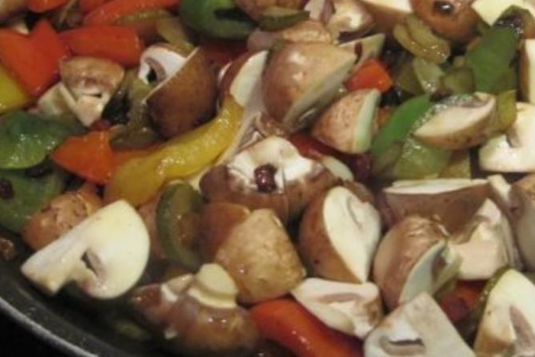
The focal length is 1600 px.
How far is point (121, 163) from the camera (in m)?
0.504
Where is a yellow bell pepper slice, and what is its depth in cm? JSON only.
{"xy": [174, 158], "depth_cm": 49.7}
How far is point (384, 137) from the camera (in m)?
0.497
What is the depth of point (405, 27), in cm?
52.9
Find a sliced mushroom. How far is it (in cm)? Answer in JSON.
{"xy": [268, 179], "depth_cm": 47.6}
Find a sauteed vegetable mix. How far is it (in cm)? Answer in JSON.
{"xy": [354, 101], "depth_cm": 49.6}
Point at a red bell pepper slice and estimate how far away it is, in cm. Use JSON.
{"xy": [312, 344], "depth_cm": 45.6}
